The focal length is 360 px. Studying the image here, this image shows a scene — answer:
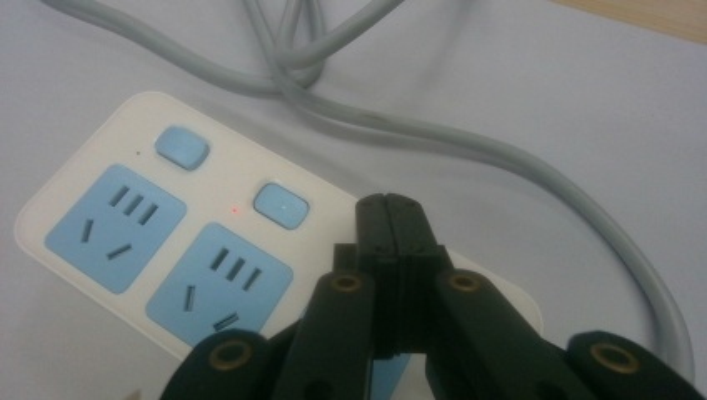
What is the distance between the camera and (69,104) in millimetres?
168

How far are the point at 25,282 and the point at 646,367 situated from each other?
19.0 cm

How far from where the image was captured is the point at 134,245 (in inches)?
4.56

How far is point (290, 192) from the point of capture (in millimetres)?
123

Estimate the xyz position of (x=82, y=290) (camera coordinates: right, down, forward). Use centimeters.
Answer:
(-8.4, 2.8, 11.1)

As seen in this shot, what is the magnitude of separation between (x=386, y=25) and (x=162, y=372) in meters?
0.186

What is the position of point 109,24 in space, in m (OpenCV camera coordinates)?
(-0.124, -0.090, 0.183)

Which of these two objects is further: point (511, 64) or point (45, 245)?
point (511, 64)

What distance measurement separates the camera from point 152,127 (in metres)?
0.131

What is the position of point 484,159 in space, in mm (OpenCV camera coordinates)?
(59, -18, 163)

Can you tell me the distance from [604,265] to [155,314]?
0.550ft

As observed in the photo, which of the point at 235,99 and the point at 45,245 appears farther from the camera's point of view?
the point at 235,99

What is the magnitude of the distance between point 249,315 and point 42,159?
0.416 feet

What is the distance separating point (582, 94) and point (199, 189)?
18.1cm

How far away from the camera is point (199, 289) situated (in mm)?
112

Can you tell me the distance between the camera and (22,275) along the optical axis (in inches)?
5.52

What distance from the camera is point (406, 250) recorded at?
0.262 feet

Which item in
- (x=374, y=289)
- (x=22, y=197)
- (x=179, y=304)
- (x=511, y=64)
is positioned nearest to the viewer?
(x=374, y=289)

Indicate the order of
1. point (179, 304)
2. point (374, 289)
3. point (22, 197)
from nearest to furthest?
point (374, 289)
point (179, 304)
point (22, 197)

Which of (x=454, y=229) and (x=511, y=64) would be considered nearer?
(x=454, y=229)

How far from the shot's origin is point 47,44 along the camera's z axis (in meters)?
0.179

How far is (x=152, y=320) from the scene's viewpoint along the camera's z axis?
10.8cm

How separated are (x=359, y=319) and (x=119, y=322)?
119 millimetres
